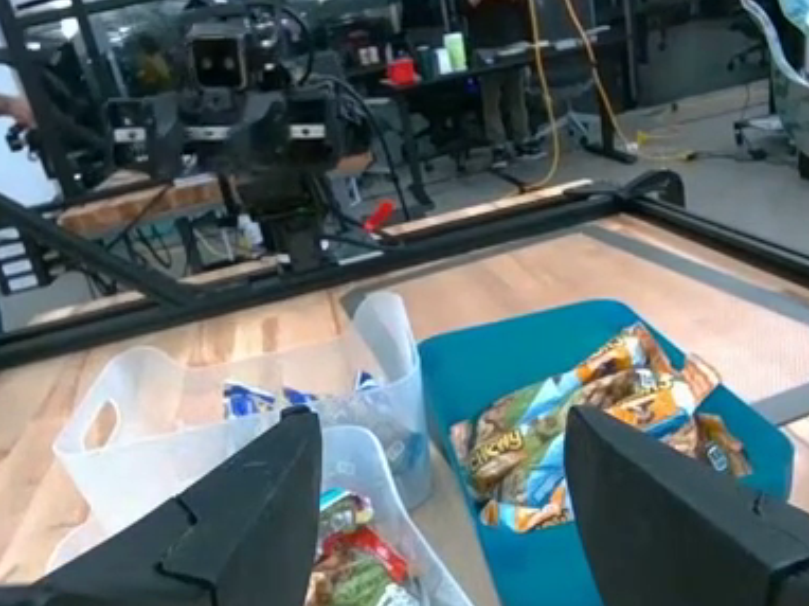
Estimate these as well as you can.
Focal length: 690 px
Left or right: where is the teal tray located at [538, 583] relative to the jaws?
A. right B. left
A.
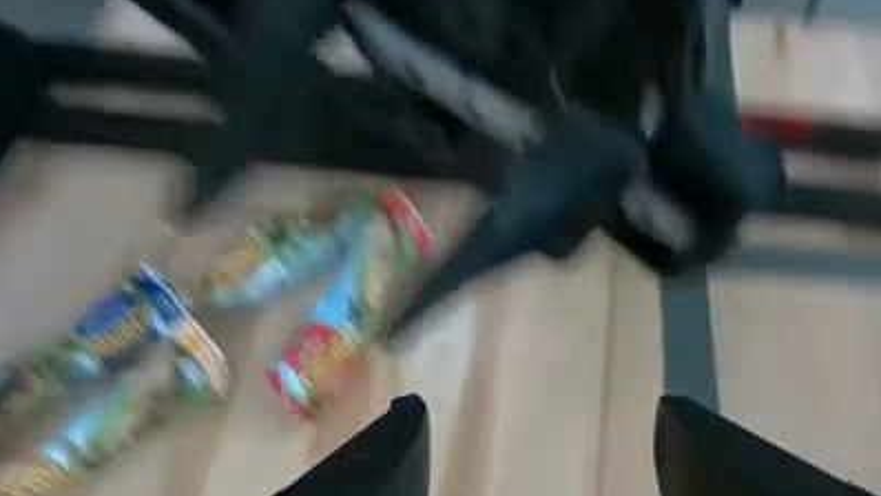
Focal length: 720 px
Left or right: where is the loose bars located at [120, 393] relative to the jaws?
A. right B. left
B.
